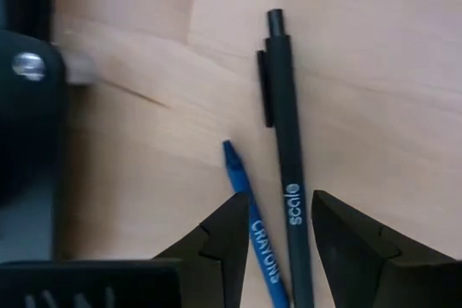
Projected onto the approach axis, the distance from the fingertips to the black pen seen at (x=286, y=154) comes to 1 cm.
